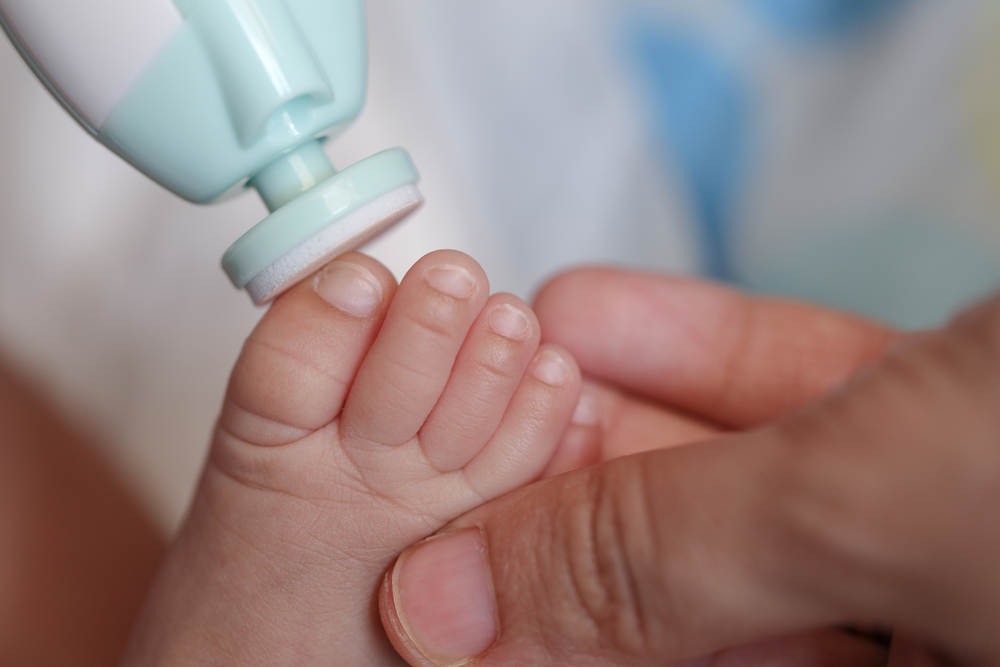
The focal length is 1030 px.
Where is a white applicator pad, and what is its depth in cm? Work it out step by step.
Position in the image: (334, 242)
Edges: (250, 294), (418, 190)
Apparent span = sqrt((418 - 250)^2 + (294 - 190)^2) = 198 px
Physical span: about 1.9 cm
Distance from the camera = focal length * physical span / apparent span = 1030 * 1.9 / 198 = 9.9 cm
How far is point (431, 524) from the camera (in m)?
0.12
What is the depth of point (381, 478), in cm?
11.4
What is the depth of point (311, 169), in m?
0.10
